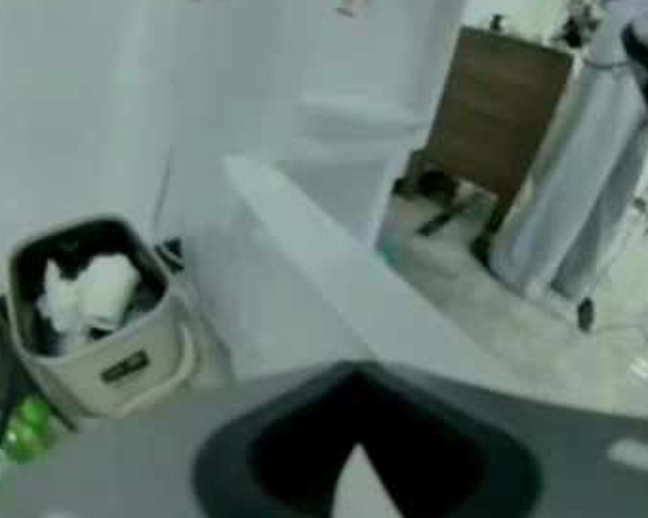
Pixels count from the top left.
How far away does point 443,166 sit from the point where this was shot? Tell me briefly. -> Point 443,166 has a depth from the camera of 1023mm.
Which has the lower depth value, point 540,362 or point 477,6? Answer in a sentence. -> Looking at point 540,362 and point 477,6, what sits nearer the lens is point 540,362.
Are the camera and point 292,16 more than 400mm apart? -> no
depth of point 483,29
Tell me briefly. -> Along the camera's viewing axis, point 483,29 is 701mm out.
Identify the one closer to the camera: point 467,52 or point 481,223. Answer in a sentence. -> In this photo, of point 467,52 and point 481,223, the one closer to the camera is point 467,52.
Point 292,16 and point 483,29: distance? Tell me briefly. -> distance from point 292,16 to point 483,29 is roughly 969mm
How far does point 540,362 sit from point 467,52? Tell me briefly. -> The real-world distance between point 467,52 and point 540,362 is approximately 1022mm.
